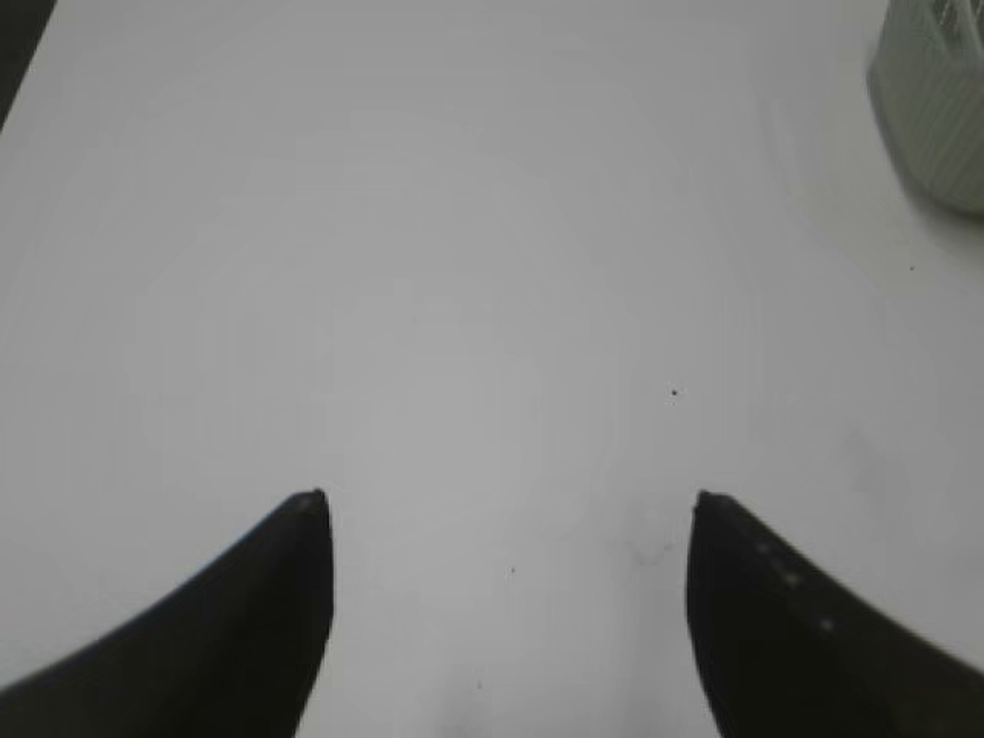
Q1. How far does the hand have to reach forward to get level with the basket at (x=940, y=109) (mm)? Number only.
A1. 285

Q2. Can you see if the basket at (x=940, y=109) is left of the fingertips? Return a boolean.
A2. false

